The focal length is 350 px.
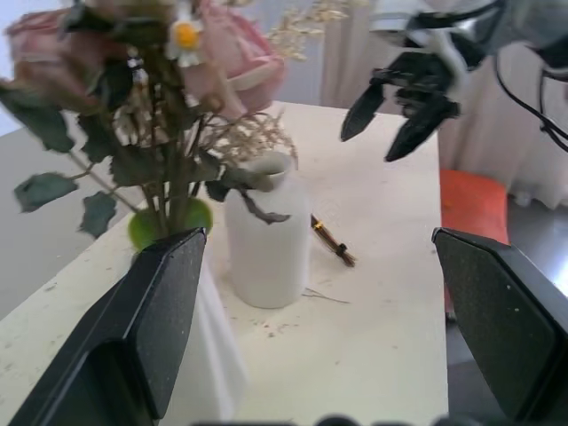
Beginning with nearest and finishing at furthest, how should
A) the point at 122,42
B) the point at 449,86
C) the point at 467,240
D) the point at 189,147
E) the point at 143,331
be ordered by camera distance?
the point at 143,331
the point at 467,240
the point at 122,42
the point at 189,147
the point at 449,86

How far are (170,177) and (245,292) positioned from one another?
0.187 m

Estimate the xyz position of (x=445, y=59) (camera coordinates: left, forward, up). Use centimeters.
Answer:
(-13.4, 28.8, 13.1)

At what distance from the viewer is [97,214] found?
164 mm

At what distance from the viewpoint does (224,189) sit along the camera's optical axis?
197 millimetres

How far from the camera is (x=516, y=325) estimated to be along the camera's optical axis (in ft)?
0.220

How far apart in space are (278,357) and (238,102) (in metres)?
0.233

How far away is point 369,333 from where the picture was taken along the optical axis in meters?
0.321

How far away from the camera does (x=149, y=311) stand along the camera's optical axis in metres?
0.065

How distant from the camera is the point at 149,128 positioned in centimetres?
16.5

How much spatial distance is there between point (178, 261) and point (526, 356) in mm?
74

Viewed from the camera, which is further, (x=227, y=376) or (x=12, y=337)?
(x=12, y=337)

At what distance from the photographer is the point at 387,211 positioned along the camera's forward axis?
0.473m

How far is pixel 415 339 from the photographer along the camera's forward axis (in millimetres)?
314

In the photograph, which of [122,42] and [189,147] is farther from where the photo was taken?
[189,147]

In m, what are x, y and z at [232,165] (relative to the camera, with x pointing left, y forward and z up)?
(0.028, 0.191, 0.027)

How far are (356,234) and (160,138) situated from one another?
0.309 m

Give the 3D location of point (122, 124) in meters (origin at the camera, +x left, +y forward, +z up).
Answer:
(0.077, 0.165, 0.044)

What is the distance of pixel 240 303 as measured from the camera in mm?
349

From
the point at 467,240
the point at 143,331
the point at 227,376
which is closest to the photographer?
the point at 143,331

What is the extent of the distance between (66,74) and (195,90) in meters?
0.047

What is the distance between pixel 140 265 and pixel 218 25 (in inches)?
4.00

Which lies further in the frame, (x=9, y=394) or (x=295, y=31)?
(x=9, y=394)
